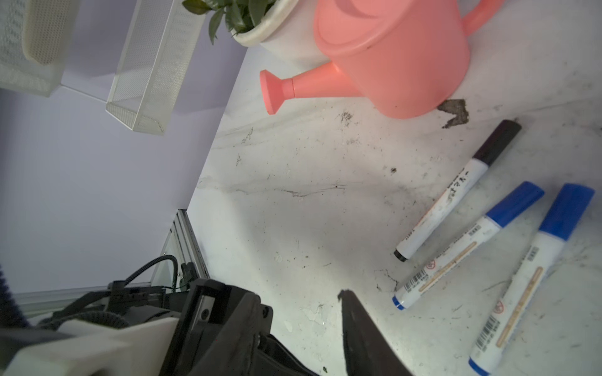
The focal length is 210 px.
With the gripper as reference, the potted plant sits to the left.
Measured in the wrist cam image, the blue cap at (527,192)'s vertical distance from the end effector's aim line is 14 millimetres up.
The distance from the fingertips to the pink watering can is 162 millimetres.
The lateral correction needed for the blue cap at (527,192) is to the right.
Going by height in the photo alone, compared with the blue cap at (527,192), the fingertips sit lower.
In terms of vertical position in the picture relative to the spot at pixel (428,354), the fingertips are further up.
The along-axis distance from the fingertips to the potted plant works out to 170 millimetres.
